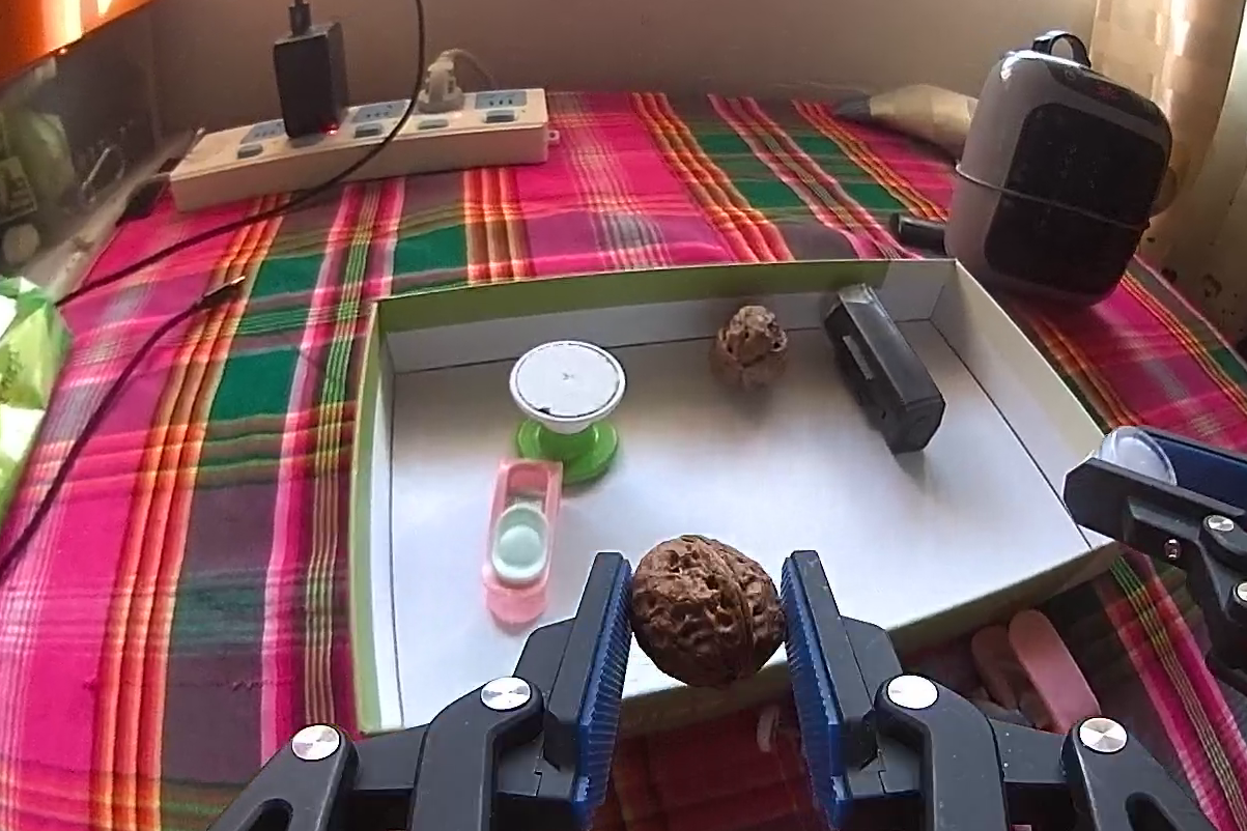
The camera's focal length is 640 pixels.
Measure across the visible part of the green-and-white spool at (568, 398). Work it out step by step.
Actual size ≈ 4.4 cm
Opposite edges: (568, 341), (568, 483)
Size in pixels = 483 − 341 = 142 px
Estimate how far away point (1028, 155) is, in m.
0.26
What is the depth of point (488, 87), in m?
0.43
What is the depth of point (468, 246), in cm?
28.1
